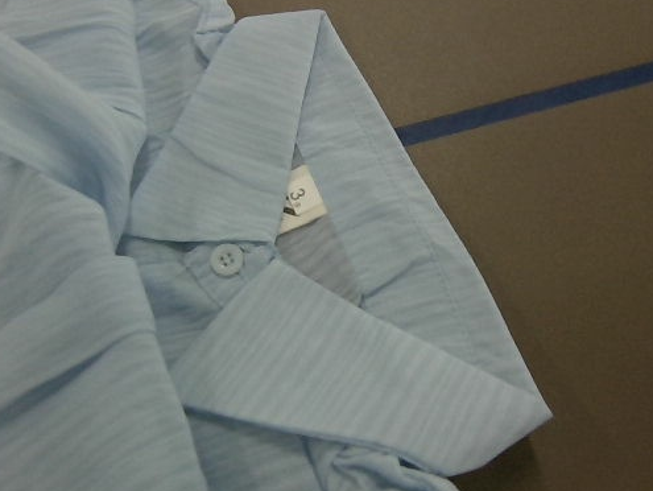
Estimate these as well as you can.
[request] Which object, point (182, 159) or point (66, 196), has more distance to the camera?
A) point (66, 196)
B) point (182, 159)
[reply] B) point (182, 159)
[request] Give me the depth of point (315, 143).
A) 89.6 cm
B) 24.8 cm
C) 47.2 cm
D) 170.2 cm
[reply] B) 24.8 cm
[request] I need to know if point (408, 473) is closer than 10 cm to the camera.
A) Yes
B) No
[reply] B) No
